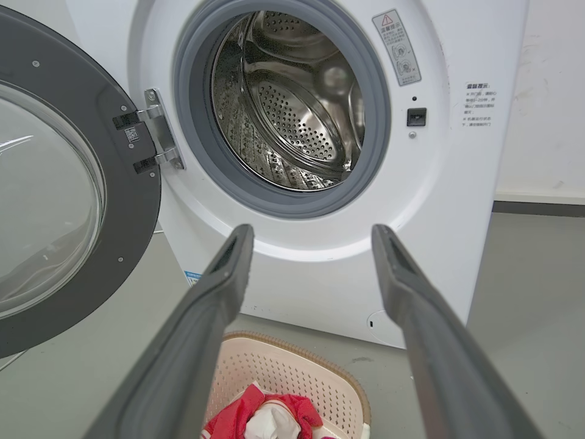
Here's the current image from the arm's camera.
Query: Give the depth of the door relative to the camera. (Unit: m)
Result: 0.497
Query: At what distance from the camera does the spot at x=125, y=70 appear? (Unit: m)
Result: 0.478
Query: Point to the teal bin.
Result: Not in this picture
